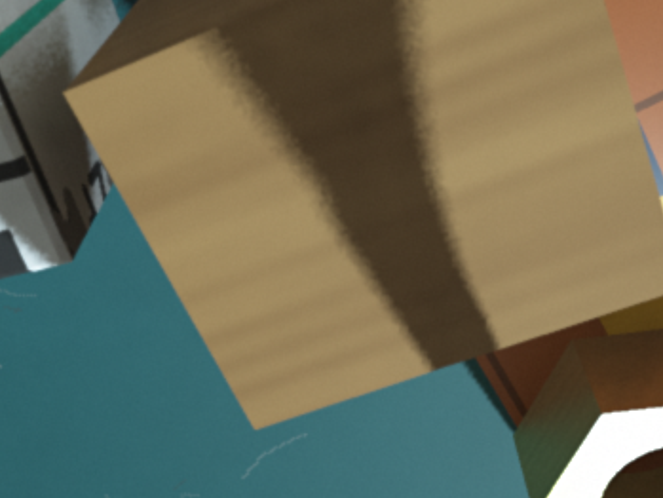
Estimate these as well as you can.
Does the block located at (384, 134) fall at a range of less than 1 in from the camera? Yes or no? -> no
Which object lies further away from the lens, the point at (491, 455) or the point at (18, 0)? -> the point at (491, 455)
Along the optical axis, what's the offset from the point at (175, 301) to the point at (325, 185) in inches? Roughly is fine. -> -3 in
